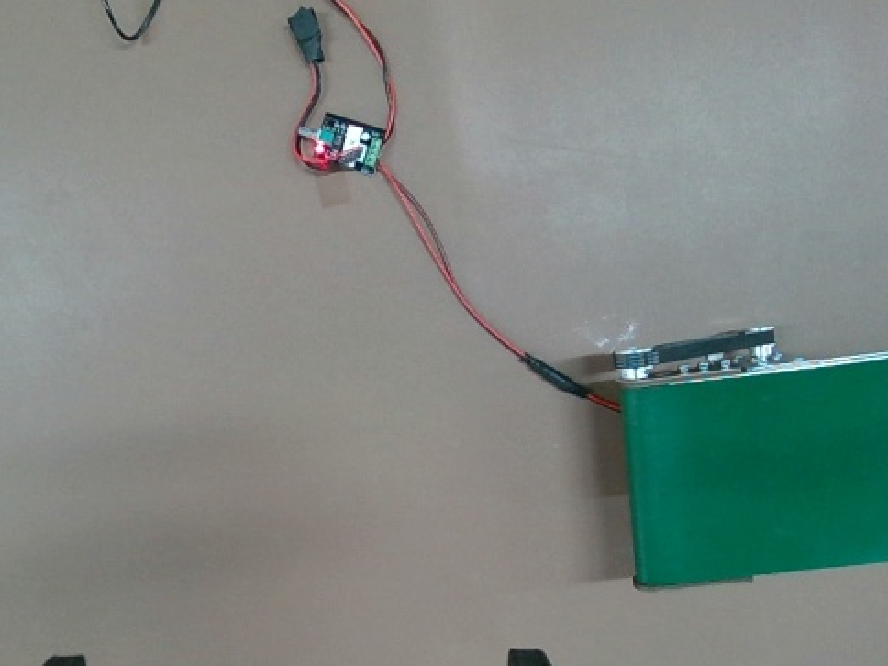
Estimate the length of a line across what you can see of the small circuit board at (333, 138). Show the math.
Physical size ≈ 6.1 cm
Endpoints: (305, 130), (381, 153)
Size in pixels = √((381 - 305)² + (153 - 130)²) = 79 px
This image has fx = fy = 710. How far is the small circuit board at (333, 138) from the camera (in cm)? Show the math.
Distance from the camera = focal length × physical size / size in pixels = 710 × 6.1 / 79 = 54.8 cm
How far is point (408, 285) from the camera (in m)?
0.567
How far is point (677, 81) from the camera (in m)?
0.529
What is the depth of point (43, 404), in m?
0.603
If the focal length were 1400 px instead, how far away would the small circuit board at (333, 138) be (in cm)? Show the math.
Distance from the camera = focal length × physical size / size in pixels = 1400 × 6.1 / 79 = 108.1 cm
